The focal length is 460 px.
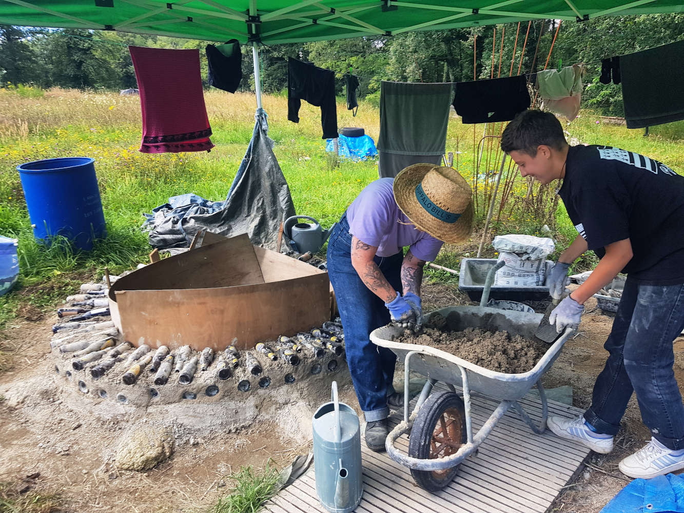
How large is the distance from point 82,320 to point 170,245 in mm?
2035

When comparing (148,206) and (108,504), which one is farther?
(148,206)

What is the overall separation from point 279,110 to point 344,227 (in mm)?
13633

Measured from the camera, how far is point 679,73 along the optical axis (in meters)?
3.91

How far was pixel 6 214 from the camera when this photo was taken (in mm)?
5574

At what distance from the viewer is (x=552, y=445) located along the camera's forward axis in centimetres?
261

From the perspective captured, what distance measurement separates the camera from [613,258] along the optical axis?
1.93 m

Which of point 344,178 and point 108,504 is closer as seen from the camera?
point 108,504

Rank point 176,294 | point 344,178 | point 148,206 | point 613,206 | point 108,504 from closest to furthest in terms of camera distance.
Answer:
point 613,206, point 108,504, point 176,294, point 148,206, point 344,178

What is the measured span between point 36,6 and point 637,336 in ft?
14.3

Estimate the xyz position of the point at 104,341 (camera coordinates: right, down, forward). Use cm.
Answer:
(-159, 57, 305)

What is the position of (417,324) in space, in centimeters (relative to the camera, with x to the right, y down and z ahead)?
(40, 36, 242)

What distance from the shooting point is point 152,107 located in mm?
4531

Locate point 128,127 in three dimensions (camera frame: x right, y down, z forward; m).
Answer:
(-5.06, -3.04, 10.80)

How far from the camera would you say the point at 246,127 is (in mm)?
12398

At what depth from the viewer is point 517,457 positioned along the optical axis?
2539 mm

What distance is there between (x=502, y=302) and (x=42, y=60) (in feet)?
79.9

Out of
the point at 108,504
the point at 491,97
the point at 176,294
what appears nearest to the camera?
the point at 108,504

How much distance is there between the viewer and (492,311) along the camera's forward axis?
262 cm

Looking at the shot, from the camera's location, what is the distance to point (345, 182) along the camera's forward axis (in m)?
8.32

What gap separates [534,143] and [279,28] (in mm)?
3628

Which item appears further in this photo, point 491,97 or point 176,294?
point 491,97

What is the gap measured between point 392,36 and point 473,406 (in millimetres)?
3877
